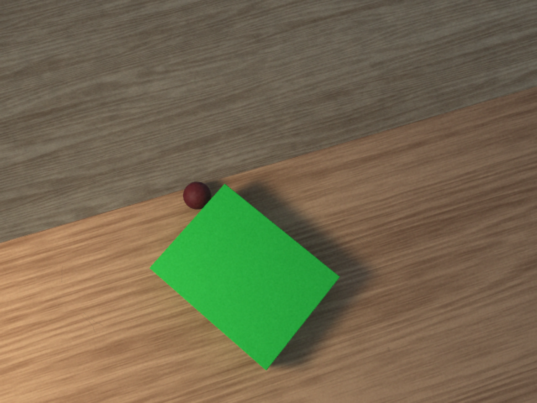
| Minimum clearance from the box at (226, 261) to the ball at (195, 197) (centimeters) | 0.8 |
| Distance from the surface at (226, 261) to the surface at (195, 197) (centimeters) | 10.3 |
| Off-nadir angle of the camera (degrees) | 15 |
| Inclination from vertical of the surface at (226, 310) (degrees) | 90 |
